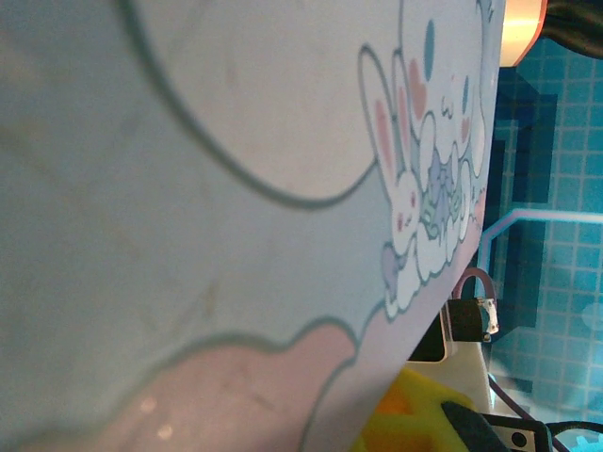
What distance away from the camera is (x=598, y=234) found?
558 millimetres

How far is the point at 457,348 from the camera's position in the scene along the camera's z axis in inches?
7.74

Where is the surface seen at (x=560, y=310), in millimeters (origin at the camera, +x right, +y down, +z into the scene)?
(411, 135, 577)

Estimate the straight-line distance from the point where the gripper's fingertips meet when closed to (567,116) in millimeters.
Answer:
661

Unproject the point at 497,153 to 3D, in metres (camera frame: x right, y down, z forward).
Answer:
(0.322, -0.117, 0.597)

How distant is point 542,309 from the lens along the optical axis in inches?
23.02

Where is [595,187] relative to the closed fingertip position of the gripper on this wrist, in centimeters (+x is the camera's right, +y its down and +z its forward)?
(45.1, -9.2, 46.4)

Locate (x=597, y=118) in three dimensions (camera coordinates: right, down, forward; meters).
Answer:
(0.453, -0.164, 0.554)

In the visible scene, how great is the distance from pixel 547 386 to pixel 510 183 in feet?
1.09

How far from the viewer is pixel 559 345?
0.58m

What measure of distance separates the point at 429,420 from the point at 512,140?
64.6 cm

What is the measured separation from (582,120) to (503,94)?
0.12 meters

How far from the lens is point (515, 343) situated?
59.7cm

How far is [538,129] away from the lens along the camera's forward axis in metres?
0.58

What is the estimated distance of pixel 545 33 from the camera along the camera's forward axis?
17.88 inches

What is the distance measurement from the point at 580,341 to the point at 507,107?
1.274 feet

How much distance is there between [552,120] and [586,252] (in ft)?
0.70

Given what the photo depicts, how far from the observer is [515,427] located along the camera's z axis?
16.7 cm

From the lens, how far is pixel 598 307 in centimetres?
56.1

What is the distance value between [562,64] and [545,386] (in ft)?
1.68
